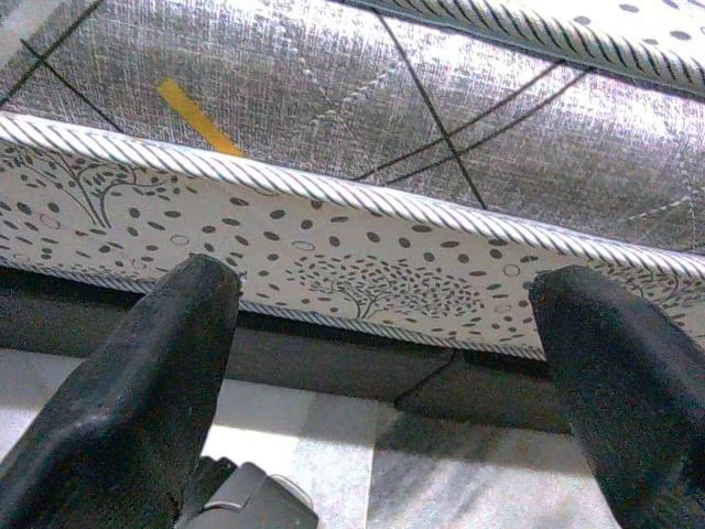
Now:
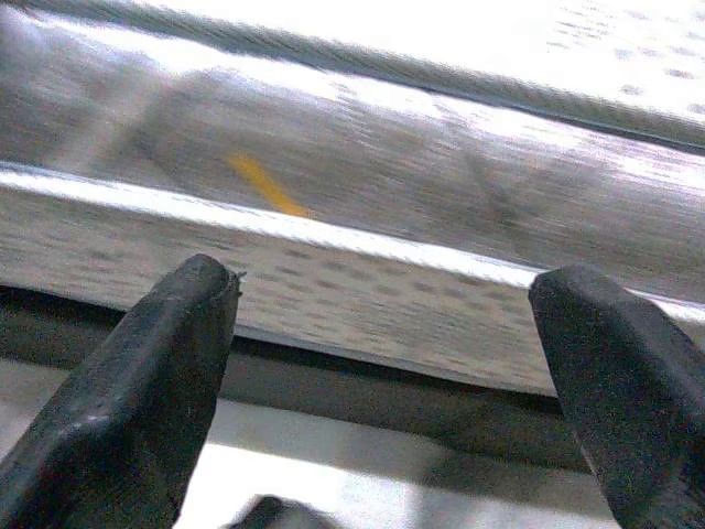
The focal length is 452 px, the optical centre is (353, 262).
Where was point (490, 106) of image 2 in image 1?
[440, 31]
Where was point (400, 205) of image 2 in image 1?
[343, 141]
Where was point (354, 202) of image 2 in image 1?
[293, 137]
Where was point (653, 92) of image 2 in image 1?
[604, 20]
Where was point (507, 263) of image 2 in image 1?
[459, 206]
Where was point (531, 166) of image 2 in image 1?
[479, 97]
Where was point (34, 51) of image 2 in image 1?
out of view
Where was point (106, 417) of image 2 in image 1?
on the gripper
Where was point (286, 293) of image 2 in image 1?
[228, 247]
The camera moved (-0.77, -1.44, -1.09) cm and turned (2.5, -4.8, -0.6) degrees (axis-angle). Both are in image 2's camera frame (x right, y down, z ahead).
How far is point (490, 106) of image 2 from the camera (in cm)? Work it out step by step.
Match in image 1: (440, 31)
Lens distortion: small
Corrected for the turn = (440, 31) rotated by (-2.5, 4.8, 0.6) degrees = (480, 52)
Disparity in y = 52 − 106 = -54 px
Pixels from centre = 52 − 262 = -210 px
Depth = (focal length × move down − pixels from centre × move ahead) / disparity = (452 × (-1.44) − (-210) × (-1.09)) / (-54) = (-650.88 − 228.9) / (-54) = -879.78 / (-54) = 16.3 cm
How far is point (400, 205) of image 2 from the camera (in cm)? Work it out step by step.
Match in image 1: (343, 141)
Lens distortion: small
Corrected for the turn = (343, 141) rotated by (-2.5, 4.8, 0.6) degrees = (382, 162)
Disparity in y = 162 − 205 = -43 px
Pixels from centre = 162 − 262 = -100 px
Depth = (focal length × move down − pixels from centre × move ahead) / disparity = (452 × (-1.44) − (-100) × (-1.09)) / (-43) = (-650.88 − 109) / (-43) = -759.88 / (-43) = 17.7 cm
